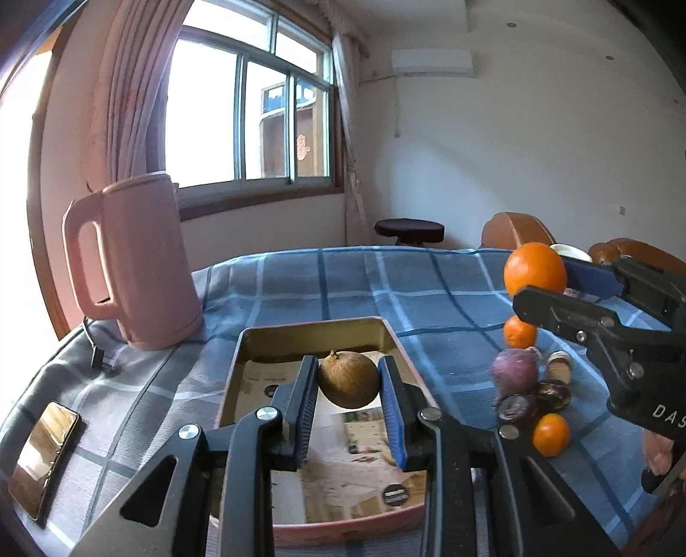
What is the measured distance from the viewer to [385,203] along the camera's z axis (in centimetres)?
259.8

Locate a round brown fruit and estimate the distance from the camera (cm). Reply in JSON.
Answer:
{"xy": [348, 379], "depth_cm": 10.4}

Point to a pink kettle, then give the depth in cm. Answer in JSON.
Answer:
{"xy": [133, 262], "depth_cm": 24.9}

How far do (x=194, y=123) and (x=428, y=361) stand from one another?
4.722ft

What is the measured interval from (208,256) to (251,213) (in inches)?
15.11

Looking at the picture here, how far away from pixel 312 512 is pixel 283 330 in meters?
0.179

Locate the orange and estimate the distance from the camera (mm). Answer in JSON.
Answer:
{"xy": [535, 268], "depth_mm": 100}

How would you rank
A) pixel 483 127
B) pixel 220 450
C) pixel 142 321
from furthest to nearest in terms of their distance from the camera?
1. pixel 483 127
2. pixel 142 321
3. pixel 220 450

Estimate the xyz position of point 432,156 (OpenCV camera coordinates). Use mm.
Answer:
(843, -1352, 2204)

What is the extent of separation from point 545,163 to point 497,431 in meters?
2.796

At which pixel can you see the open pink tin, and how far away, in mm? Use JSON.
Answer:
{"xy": [317, 334], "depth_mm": 276}

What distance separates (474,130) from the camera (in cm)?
191.1

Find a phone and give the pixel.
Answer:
(43,459)

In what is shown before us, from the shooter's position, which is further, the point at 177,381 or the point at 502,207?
the point at 502,207

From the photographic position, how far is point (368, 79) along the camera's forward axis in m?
2.044

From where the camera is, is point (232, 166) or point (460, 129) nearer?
point (232, 166)

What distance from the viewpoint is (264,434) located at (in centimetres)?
6.9

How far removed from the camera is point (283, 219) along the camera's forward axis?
1.688 meters

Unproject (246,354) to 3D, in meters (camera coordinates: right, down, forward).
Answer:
(-0.102, 0.061, 0.255)

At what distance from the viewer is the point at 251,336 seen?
0.852 ft

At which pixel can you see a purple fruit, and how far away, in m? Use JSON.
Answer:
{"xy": [513, 371], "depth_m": 0.195}

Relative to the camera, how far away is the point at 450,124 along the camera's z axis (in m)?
1.986

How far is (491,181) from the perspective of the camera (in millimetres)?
2057
